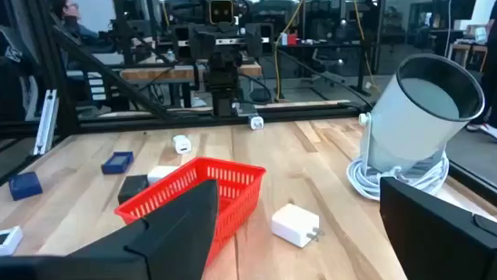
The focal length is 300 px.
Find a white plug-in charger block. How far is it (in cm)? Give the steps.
Pixel: (293, 222)
Edges: (273, 213), (317, 235)
Size in pixels = sqrt((317 - 273)^2 + (235 - 213)^2) = 49 px
True size ≈ 5.7 cm
Distance = focal length * true size / size in pixels = 300 * 5.7 / 49 = 34.9 cm
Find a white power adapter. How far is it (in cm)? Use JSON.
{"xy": [183, 146], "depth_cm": 58.5}
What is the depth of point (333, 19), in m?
4.192
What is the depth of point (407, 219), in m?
0.087
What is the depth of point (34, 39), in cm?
60.4
